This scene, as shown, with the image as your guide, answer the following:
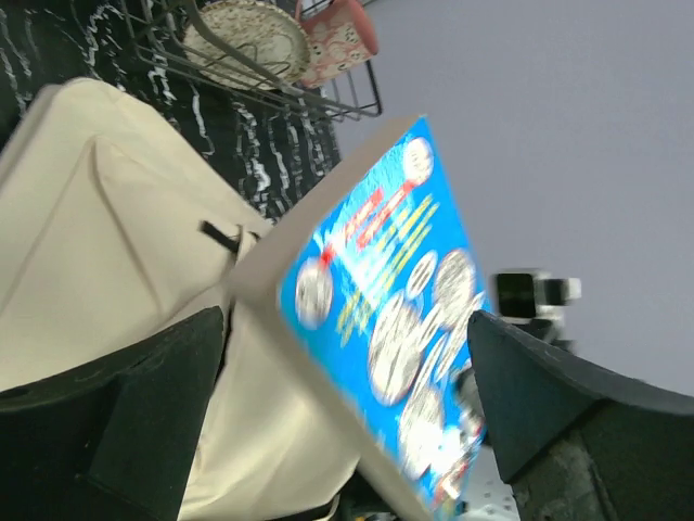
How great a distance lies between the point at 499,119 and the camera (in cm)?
70.9

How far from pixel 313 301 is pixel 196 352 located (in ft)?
0.19

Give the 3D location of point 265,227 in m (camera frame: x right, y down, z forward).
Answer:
(-0.100, -0.044, 0.505)

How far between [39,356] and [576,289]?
41.0cm

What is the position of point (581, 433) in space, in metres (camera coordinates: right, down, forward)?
(0.043, 0.031, 0.076)

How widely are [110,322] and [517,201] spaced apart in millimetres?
635

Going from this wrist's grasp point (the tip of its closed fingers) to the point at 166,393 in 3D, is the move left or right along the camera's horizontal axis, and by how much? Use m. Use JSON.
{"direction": "left", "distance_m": 0.044}

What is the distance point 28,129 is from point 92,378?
27.4 cm

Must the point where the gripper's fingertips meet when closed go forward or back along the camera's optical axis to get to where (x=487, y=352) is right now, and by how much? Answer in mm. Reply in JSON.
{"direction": "back", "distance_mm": 21}

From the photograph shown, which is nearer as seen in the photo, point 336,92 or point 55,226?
point 55,226

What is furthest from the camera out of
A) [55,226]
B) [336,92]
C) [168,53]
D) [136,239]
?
[336,92]

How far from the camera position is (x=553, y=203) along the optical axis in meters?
0.69

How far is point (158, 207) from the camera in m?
0.34

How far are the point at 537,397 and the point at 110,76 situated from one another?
0.43 meters

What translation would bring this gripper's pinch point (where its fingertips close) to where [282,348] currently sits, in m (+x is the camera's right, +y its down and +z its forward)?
(-0.026, 0.016, 0.026)

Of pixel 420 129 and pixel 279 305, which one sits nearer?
pixel 279 305

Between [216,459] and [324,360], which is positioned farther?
[216,459]

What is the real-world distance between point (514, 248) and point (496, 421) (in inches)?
25.74

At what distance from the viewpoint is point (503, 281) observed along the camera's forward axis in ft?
1.27

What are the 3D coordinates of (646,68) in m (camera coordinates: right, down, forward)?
(0.439, -0.287, 0.615)

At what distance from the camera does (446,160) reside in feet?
2.48

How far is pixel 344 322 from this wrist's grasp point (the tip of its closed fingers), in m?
0.04

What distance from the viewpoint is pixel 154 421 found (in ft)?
0.32

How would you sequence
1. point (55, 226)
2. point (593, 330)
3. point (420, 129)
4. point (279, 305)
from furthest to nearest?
point (593, 330)
point (55, 226)
point (420, 129)
point (279, 305)

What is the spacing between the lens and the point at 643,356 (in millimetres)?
660

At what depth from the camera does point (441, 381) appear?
24.4 centimetres

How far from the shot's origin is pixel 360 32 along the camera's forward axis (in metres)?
0.58
